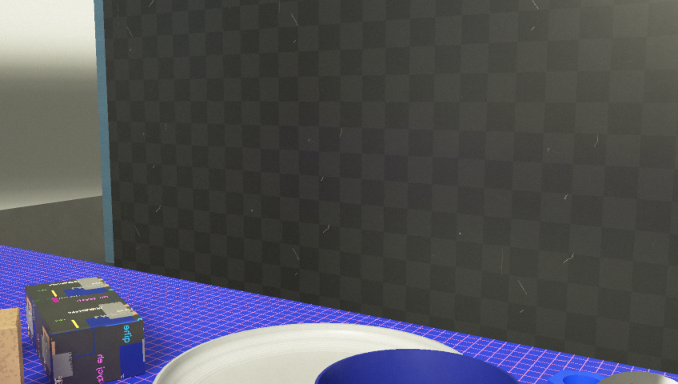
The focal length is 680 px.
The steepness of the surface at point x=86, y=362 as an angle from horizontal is 90°.
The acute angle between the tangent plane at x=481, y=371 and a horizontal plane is 84°.
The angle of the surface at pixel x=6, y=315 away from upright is 90°.
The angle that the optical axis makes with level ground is 8°.
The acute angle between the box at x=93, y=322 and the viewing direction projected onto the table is 31°.
